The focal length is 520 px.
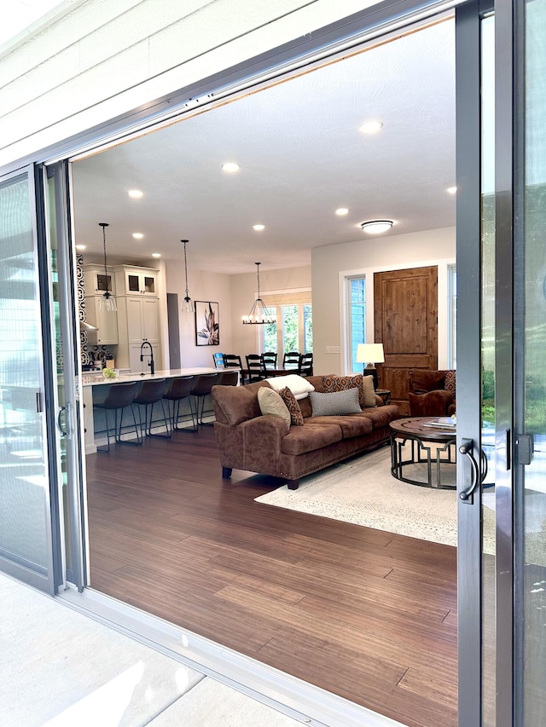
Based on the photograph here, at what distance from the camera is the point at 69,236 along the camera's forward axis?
273cm

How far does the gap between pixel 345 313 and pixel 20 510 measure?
6.74m

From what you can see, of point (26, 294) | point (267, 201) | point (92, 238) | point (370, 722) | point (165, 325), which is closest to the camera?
point (370, 722)

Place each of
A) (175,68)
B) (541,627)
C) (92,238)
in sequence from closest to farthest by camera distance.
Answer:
(541,627), (175,68), (92,238)

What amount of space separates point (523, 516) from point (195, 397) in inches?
283

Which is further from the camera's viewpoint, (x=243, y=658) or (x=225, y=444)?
(x=225, y=444)

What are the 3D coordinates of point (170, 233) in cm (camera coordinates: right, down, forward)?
(-152, -193, 770)

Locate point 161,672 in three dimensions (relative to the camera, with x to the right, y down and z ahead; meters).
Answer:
(-0.45, 1.26, 2.12)

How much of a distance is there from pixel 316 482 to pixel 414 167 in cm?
312

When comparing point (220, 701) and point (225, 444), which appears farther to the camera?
point (225, 444)

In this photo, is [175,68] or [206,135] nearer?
[175,68]

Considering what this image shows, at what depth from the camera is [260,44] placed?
1.83 m

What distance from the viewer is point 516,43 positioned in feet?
4.51

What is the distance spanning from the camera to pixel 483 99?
4.76 ft

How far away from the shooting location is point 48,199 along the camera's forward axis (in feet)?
9.04

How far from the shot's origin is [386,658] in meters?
2.16

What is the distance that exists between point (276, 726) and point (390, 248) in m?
7.54

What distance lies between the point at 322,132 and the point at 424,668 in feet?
11.7

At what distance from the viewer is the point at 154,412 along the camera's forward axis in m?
7.79

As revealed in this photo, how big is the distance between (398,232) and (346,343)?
2.03 meters

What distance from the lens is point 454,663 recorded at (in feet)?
6.98

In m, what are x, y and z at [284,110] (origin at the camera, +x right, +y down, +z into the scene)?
(0.08, -1.74, 3.58)

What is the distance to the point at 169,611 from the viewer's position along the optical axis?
8.44 feet
